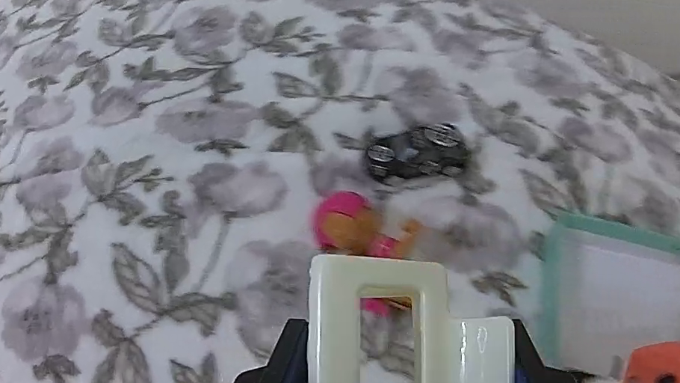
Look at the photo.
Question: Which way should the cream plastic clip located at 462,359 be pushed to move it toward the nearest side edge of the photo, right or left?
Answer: right

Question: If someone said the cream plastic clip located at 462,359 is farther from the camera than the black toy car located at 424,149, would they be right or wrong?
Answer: wrong

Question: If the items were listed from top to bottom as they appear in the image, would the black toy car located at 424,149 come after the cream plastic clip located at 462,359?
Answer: no

